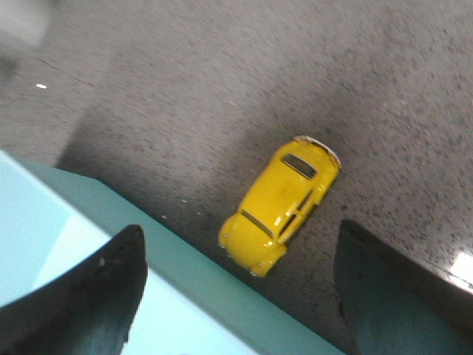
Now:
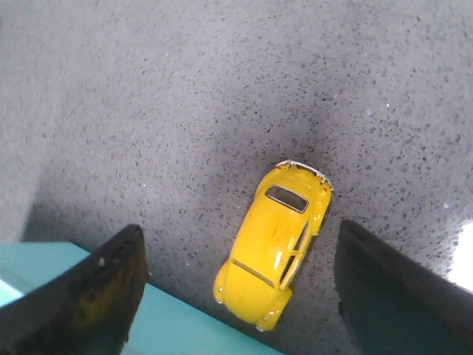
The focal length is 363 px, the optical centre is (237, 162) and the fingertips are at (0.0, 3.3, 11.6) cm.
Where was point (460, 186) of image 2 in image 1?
[452, 180]
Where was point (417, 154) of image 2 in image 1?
[420, 147]
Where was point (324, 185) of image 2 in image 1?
[333, 162]
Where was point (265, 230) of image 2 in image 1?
[273, 191]
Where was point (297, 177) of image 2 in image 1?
[311, 150]
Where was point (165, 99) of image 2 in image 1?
[205, 69]
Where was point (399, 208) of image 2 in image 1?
[395, 191]
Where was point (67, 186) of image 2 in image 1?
[104, 131]
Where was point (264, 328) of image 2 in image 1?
[256, 274]
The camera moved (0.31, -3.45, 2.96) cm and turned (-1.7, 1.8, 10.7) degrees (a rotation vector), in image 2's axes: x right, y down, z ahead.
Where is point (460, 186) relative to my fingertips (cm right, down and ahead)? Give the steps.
Match in image 1: (452, 180)
Lens distortion: small
Corrected for the turn = (452, 180) rotated by (1.7, -1.8, -10.7) degrees = (436, 131)
Shift in y = 131 - 186 = -55 px
Pixels from centre = 131 - 162 = -31 px
Depth = (focal length × move down - pixels from centre × move ahead) / shift = (363 × (-3.45) - (-31) × 2.96) / (-55) = (-1252.35 - (-91.76)) / (-55) = -1160.59 / (-55) = 21.1 cm
Right of the camera ≈ 12.8 cm
Down from the camera ≈ 1.3 cm
From the fingertips = (right, down, depth) - fingertips = (12.8, 1.3, 21.1) - (0.0, 3.3, 11.6) = (12.8, -2.0, 9.5) cm
Would the fingertips close on that exact spot? no
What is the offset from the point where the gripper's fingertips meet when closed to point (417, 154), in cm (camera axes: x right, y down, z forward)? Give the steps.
Match in image 1: (420, 147)
Lens distortion: small
Corrected for the turn = (420, 147) rotated by (1.7, -1.8, -10.7) degrees = (400, 104)
Shift in y = 104 - 154 = -50 px
Pixels from centre = 104 - 162 = -58 px
Depth = (focal length × move down - pixels from centre × move ahead) / shift = (363 × (-3.45) - (-58) × 2.96) / (-50) = (-1252.35 - (-171.68)) / (-50) = -1080.67 / (-50) = 21.6 cm
Right of the camera = (x - centre x) × depth / focal length = (417 - 237) × 21.6 / 363 = 10.7 cm
Down from the camera = (y - centre y) × depth / focal length = (154 - 162) × 21.6 / 363 = -0.5 cm
From the fingertips = (right, down, depth) - fingertips = (10.7, -0.5, 21.6) - (0.0, 3.3, 11.6) = (10.7, -3.8, 10.0) cm
Would the fingertips close on that exact spot? no
